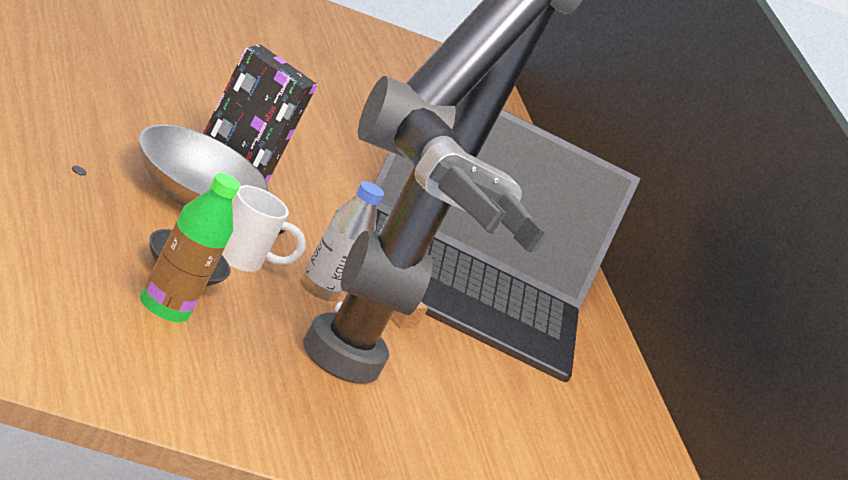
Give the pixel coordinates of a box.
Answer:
[261,108]

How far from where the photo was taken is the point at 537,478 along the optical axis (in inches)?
125.73

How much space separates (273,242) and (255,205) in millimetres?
54

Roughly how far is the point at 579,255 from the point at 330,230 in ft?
1.48

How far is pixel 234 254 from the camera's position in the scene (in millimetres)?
3287

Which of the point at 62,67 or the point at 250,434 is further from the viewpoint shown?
the point at 62,67

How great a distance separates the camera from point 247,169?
3.45 m

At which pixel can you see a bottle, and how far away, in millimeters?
(191, 252), 3070 millimeters

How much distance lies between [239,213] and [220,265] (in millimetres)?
72

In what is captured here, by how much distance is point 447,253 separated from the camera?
3.58 m

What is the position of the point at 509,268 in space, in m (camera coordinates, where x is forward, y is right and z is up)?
(3.617, 0.110, -0.037)

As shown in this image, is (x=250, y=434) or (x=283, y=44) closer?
(x=250, y=434)

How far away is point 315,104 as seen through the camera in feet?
12.58

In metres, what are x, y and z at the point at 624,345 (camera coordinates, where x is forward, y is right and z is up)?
(3.623, 0.259, -0.136)

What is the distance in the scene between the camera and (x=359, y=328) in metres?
3.17

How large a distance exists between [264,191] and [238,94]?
206 millimetres

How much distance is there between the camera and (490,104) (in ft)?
10.03

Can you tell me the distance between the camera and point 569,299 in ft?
11.89

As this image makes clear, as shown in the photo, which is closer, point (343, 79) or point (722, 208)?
point (722, 208)
